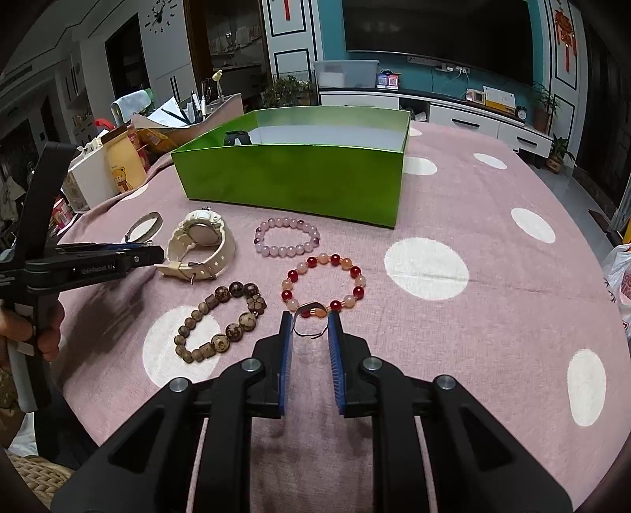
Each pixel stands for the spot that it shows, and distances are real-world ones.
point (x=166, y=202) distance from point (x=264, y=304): 26.2 cm
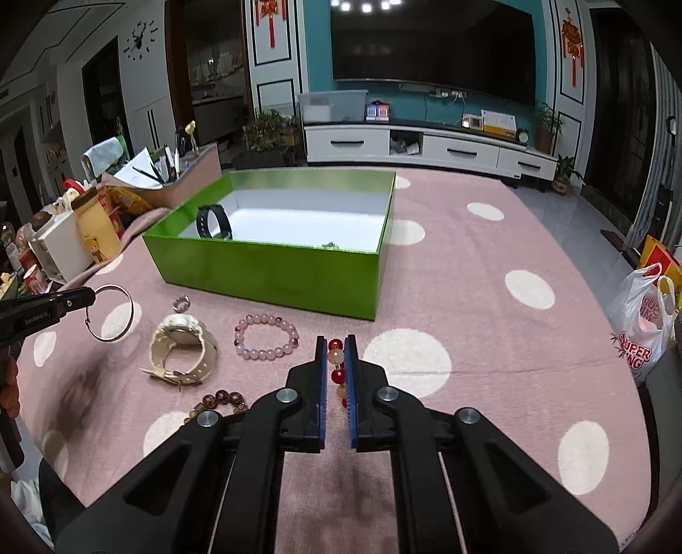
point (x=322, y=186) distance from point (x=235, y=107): 386.7 cm
